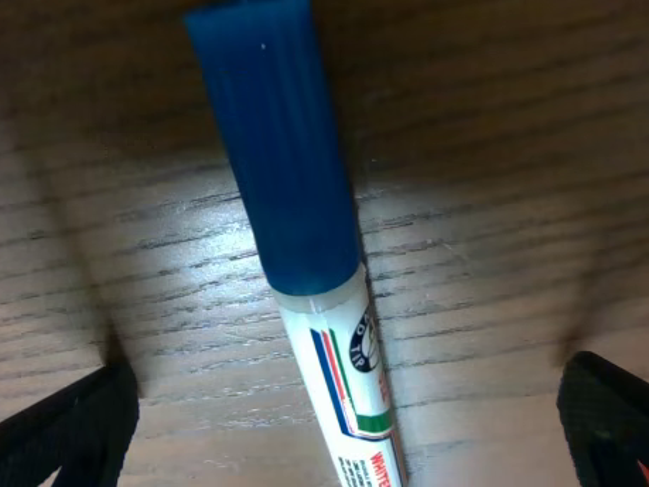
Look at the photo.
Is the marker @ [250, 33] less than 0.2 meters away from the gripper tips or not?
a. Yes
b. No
a
